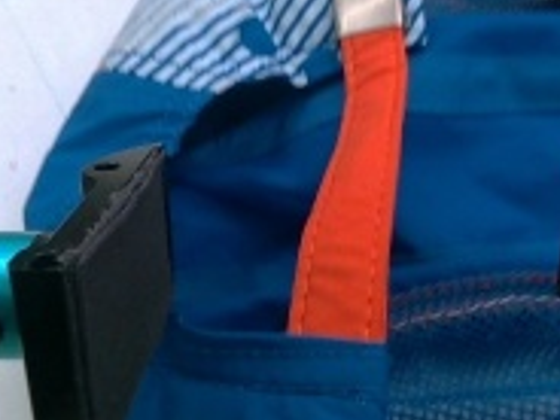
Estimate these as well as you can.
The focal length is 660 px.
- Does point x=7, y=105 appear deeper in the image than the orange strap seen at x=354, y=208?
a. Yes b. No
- a. Yes
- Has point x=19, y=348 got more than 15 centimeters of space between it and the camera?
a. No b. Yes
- a. No
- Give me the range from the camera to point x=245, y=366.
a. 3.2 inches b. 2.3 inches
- a. 3.2 inches
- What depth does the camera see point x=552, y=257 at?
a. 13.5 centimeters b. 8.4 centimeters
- a. 13.5 centimeters
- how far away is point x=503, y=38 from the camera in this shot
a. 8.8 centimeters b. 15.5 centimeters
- b. 15.5 centimeters
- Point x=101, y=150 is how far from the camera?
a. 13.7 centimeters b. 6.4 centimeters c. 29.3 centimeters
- a. 13.7 centimeters
